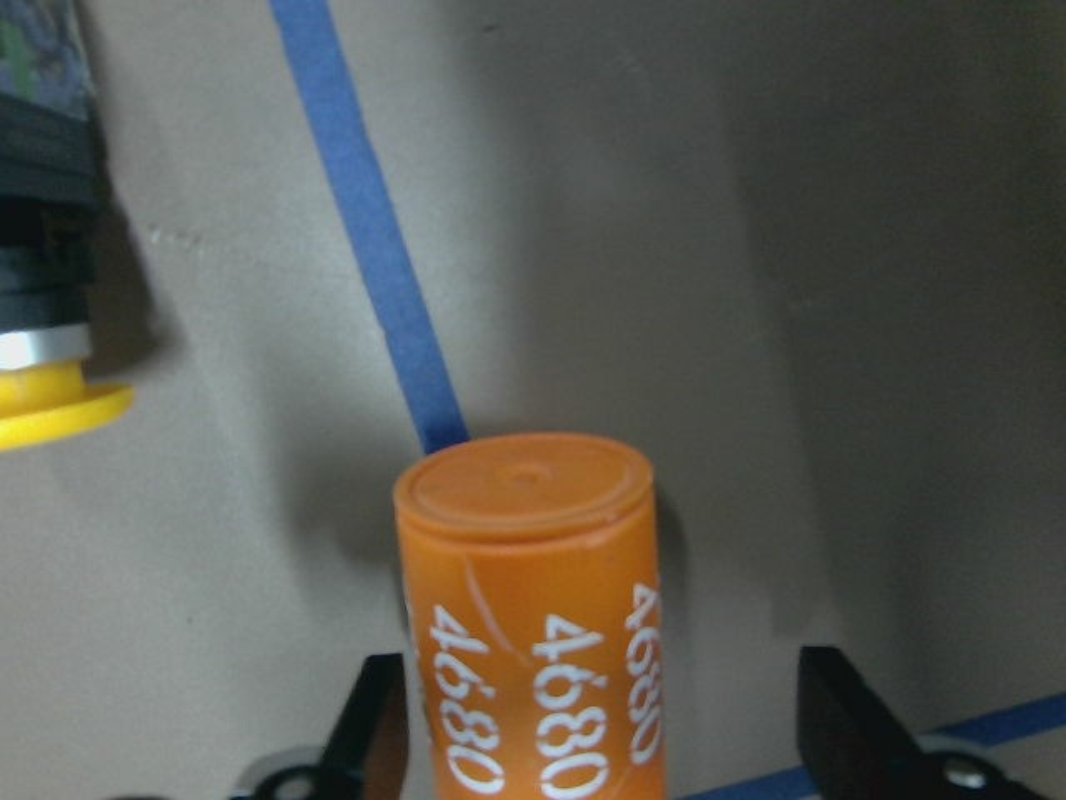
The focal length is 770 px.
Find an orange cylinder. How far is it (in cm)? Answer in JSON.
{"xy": [530, 562], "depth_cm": 11.9}
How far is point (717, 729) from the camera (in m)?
0.185
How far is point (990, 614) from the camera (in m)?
0.179
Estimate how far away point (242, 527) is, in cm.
16.6
